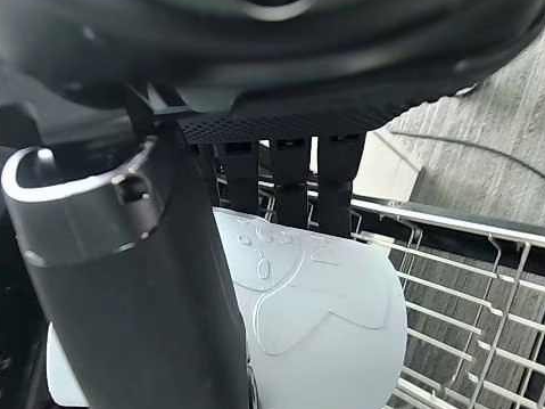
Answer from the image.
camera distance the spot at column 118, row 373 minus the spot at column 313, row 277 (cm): -5.6
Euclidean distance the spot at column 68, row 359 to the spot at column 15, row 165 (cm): 3.7
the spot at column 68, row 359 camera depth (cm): 6.2
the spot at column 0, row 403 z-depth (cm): 22.6
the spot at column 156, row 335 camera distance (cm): 6.2
